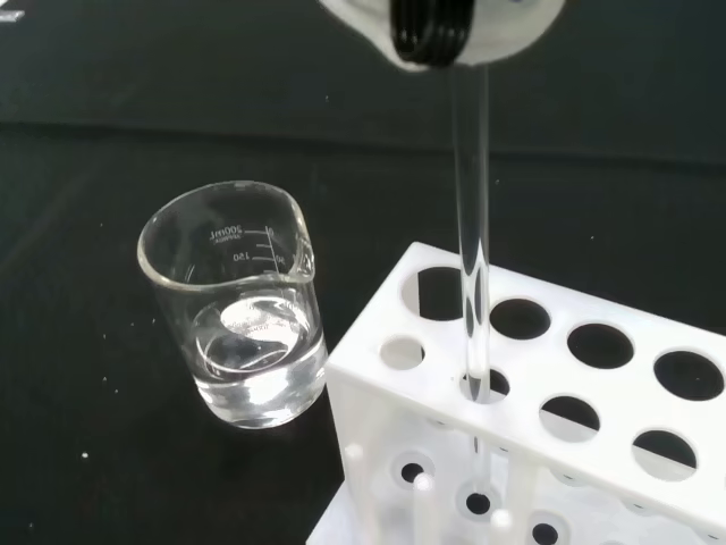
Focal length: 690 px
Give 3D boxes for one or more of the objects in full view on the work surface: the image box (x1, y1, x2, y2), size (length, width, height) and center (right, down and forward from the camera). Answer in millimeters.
1. glass beaker: [137, 182, 327, 428], [65, 64, 100], [-53, 18, 317] mm

